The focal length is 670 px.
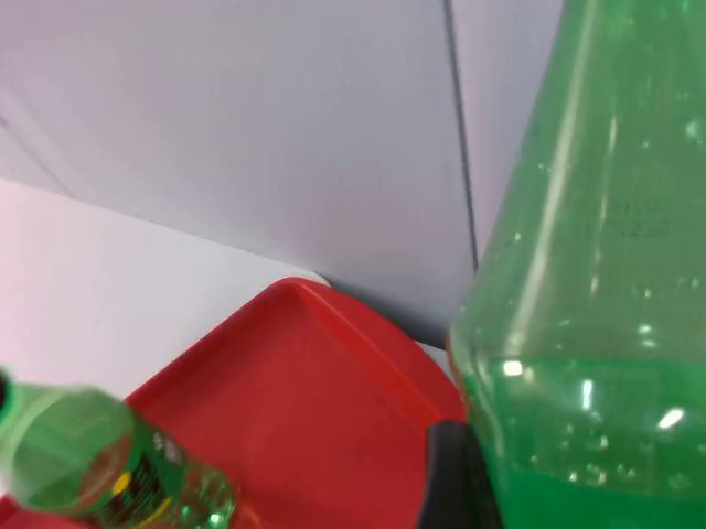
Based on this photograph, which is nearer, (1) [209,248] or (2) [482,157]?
(2) [482,157]

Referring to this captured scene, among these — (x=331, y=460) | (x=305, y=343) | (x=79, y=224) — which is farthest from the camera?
(x=79, y=224)

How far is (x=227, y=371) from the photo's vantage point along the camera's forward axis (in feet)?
1.641

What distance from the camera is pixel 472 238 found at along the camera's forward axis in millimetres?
370

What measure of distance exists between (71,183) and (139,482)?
35.1 cm

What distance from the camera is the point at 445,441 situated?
0.346 feet

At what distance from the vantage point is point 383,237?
421mm

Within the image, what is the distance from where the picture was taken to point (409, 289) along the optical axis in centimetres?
47.8

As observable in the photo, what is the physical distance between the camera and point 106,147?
0.486 m

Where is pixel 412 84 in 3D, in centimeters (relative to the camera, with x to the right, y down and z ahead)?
(2.4, -8.1, 27.2)

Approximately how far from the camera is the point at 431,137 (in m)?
0.300

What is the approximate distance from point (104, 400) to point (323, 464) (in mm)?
167

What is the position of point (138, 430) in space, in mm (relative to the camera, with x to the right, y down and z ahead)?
(-109, 75, 346)

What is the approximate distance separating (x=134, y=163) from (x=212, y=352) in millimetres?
149

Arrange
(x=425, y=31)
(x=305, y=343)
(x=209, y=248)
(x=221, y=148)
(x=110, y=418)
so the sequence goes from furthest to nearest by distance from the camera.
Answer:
(x=209, y=248) → (x=305, y=343) → (x=221, y=148) → (x=110, y=418) → (x=425, y=31)

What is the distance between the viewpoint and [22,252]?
620mm

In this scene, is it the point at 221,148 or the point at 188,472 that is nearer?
the point at 188,472

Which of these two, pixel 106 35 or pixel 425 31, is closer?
pixel 425 31

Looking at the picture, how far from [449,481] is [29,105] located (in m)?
0.477

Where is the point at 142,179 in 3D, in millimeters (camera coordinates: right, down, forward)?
(-159, -80, 514)

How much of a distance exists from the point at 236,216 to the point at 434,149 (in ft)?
0.757

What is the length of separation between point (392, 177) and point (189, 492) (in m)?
0.208

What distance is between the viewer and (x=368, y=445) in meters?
0.452
